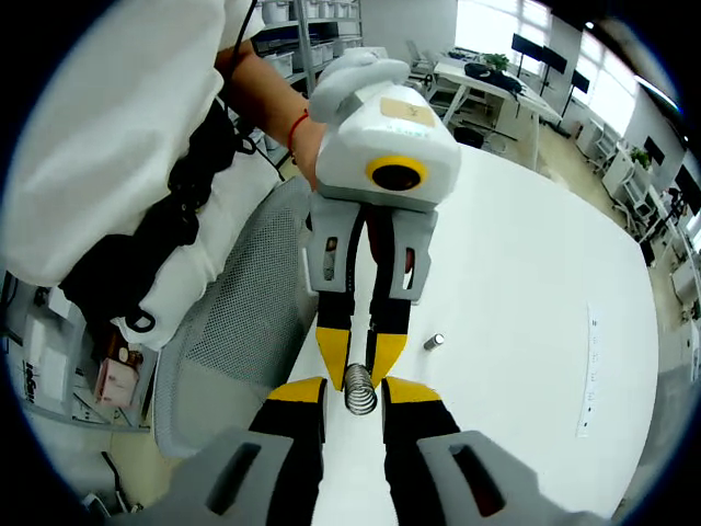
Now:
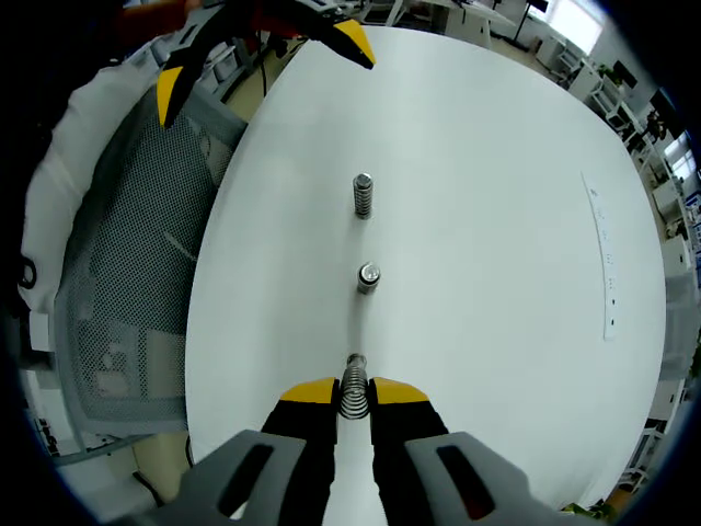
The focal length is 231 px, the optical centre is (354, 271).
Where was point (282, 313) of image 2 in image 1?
hidden
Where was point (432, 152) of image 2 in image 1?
[479, 304]
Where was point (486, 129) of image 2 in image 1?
[521, 280]
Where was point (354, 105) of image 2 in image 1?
[433, 250]
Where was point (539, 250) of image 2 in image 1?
[534, 377]
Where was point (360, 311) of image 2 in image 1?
hidden
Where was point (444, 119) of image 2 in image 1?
[493, 272]
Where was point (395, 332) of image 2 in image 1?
hidden
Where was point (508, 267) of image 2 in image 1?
[509, 389]
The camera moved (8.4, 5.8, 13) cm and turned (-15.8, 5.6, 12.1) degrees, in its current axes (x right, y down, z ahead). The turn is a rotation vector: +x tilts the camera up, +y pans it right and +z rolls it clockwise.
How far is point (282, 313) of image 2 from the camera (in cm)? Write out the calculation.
Match in image 1: hidden, so can't triangulate
Depth by eye ≈ 21.1 cm
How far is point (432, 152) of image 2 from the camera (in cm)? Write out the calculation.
Match in image 1: (479, 304)
Lens distortion: too large to triangulate
Depth by eye ≈ 24.5 cm
